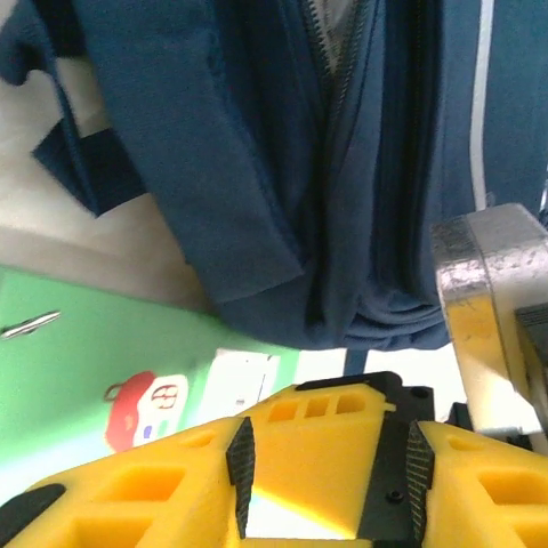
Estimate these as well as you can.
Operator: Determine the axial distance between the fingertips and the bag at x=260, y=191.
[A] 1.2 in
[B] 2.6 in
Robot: [B]
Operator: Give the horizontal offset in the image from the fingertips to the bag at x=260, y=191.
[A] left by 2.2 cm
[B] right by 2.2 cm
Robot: [A]
